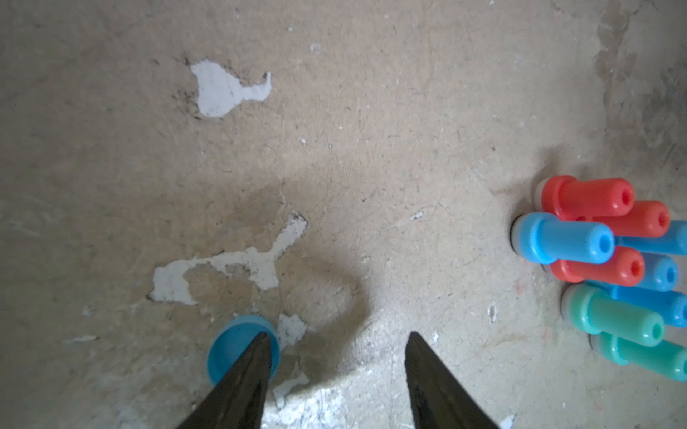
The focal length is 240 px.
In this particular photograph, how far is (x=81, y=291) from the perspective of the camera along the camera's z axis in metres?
0.08

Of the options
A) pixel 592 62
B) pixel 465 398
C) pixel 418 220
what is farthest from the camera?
pixel 592 62

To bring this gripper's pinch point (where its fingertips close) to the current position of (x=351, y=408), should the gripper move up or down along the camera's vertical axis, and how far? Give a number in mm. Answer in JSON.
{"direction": "down", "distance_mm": 35}

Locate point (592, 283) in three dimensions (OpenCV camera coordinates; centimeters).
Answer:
(15.3, 4.1, 14.6)

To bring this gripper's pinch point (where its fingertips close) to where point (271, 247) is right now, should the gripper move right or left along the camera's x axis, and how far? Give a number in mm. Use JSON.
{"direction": "left", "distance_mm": 29}

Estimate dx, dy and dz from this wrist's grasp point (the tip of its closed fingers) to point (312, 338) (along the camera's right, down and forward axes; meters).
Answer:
(-0.012, 0.002, 0.011)

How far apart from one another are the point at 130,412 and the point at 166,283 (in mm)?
44

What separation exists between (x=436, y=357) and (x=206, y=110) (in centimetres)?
11.9

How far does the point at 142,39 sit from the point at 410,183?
12.3 cm

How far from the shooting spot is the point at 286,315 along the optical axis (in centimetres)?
10.3

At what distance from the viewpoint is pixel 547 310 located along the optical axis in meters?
0.15

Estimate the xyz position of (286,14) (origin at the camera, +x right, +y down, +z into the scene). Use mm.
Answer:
(-23, -80, 104)

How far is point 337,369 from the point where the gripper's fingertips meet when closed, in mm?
22

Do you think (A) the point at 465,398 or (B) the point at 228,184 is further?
(B) the point at 228,184

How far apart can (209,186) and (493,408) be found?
182 millimetres

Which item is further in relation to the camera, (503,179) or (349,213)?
(503,179)

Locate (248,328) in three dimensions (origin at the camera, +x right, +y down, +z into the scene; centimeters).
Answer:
(-3.6, 4.3, 9.4)

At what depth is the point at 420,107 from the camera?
0.402 feet

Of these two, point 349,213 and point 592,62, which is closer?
point 349,213

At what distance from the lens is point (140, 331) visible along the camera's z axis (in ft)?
0.29

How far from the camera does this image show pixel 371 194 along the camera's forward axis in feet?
0.38

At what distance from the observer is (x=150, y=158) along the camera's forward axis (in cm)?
9.0

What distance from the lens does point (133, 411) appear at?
0.09 metres

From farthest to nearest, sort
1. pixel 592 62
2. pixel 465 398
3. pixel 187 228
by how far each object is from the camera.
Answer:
pixel 592 62
pixel 187 228
pixel 465 398

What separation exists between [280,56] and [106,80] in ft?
0.21

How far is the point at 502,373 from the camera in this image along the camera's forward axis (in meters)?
0.14

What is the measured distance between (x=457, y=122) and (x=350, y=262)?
0.09m
